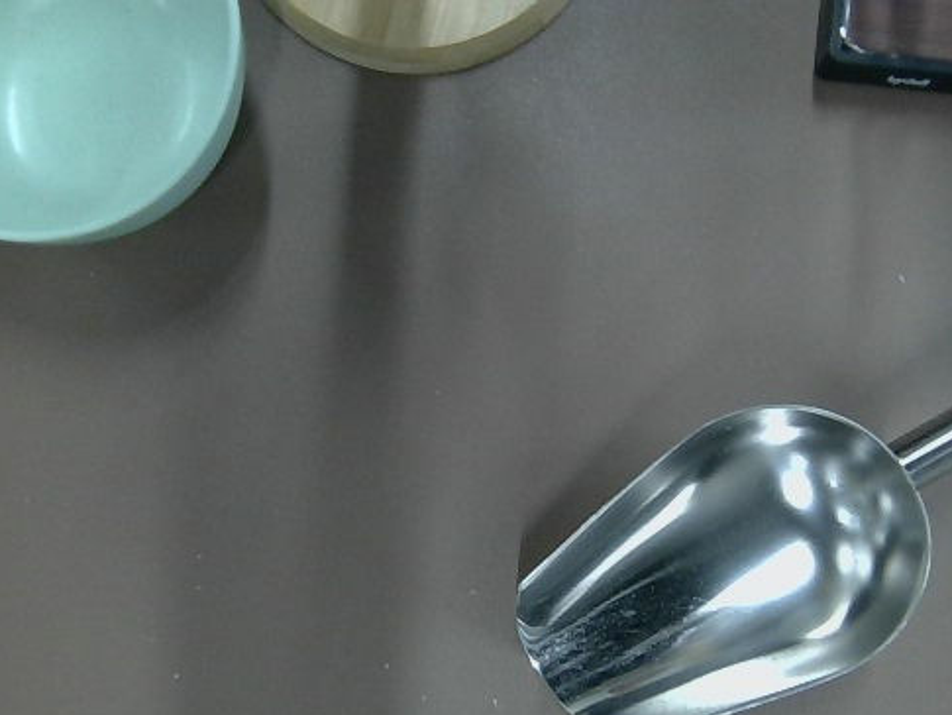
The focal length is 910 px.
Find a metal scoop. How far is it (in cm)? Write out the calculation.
Location: (760, 560)
Endpoints: (810, 409), (888, 641)
Span in pixels = sqrt((888 - 810)^2 + (641 - 409)^2) = 245 px
Physical span: about 8.4 cm
Depth = focal length * physical span / span in pixels = 910 * 8.4 / 245 = 31.2 cm
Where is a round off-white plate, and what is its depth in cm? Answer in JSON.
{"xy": [377, 34], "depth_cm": 33.9}
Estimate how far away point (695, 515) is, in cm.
32.5
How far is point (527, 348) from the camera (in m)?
0.347
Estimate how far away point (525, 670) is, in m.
0.346
